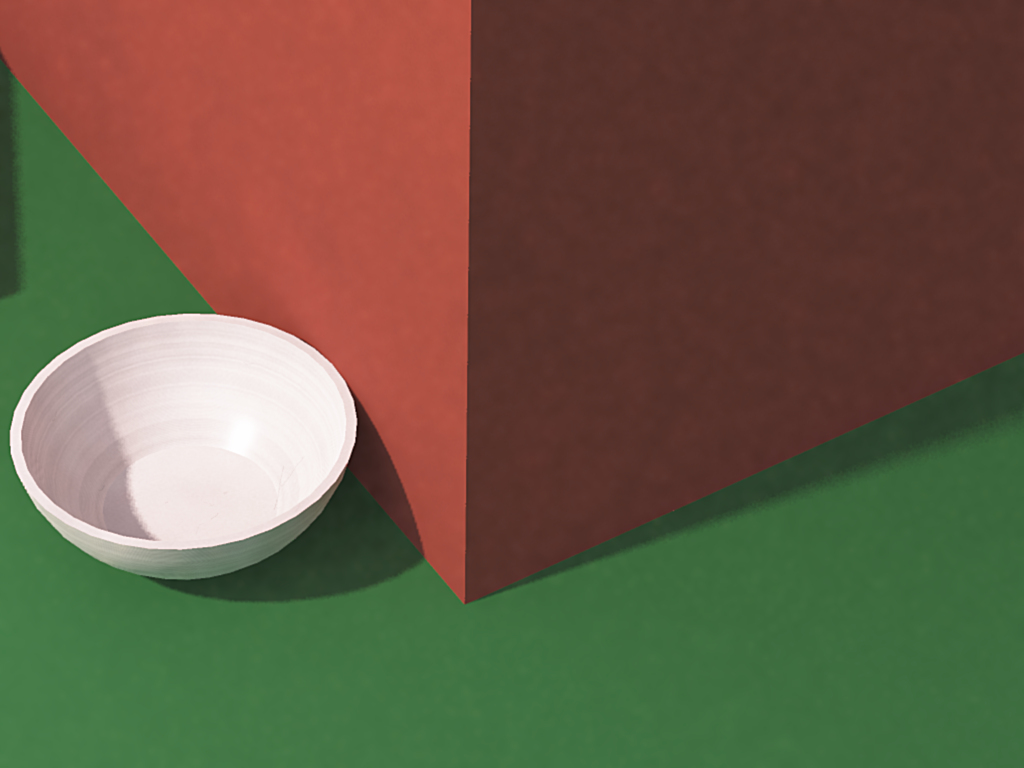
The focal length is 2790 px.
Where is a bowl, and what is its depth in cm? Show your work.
Pixel: (184, 443)
Opposite edges: (11, 447), (352, 447)
Size in the image = 352 - 11 = 341 px
True size ≈ 9.6 cm
Depth = focal length × true size / size in the image = 2790 × 9.6 / 341 = 78.5 cm
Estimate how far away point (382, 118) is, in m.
0.725
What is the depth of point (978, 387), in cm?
86.9
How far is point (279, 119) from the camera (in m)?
0.785
